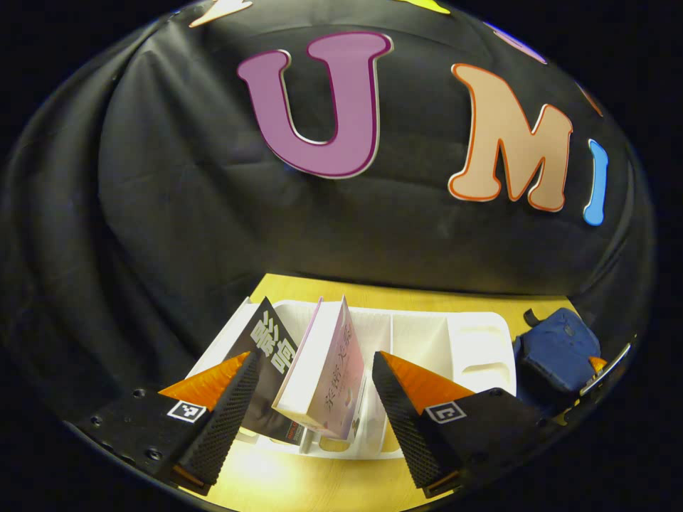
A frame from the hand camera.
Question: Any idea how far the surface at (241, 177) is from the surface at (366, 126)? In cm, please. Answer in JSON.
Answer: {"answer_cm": 25.7}

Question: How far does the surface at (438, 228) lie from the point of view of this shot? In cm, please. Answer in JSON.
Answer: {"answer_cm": 43.7}

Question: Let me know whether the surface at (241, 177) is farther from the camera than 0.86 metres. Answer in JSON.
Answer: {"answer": false}

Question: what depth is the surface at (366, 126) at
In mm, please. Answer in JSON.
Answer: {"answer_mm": 297}

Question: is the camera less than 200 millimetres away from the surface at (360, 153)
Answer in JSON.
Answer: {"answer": false}

